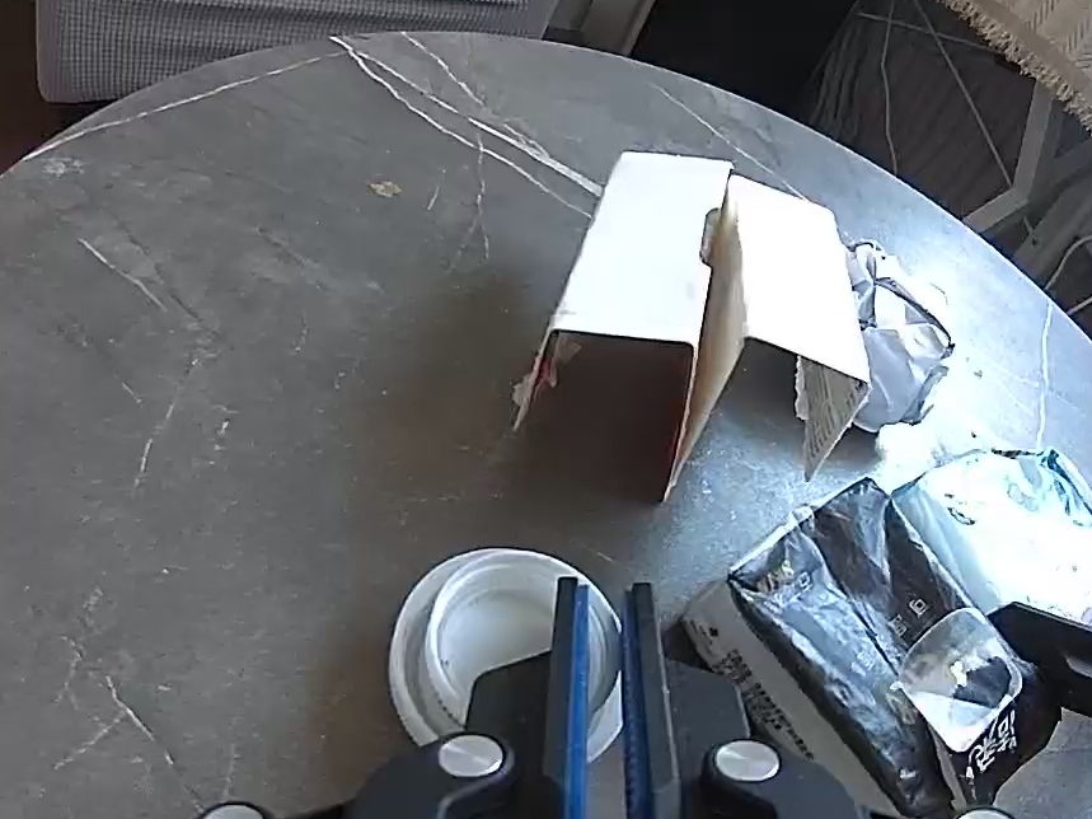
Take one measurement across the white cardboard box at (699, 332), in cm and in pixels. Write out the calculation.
Physical span ≈ 5.9 cm
Edge pixels: (569, 277), (862, 402)
Span in the image = √((862 − 569)² + (402 − 277)²) = 319 px
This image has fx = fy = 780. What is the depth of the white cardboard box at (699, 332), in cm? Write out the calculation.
Distance from the camera = focal length × physical span / span in the image = 780 × 5.9 / 319 = 14.4 cm
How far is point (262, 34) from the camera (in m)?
0.788
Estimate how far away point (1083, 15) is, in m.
0.695
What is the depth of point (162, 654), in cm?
10.6
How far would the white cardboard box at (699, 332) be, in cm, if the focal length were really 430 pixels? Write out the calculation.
Distance from the camera = focal length × physical span / span in the image = 430 × 5.9 / 319 = 8.0 cm
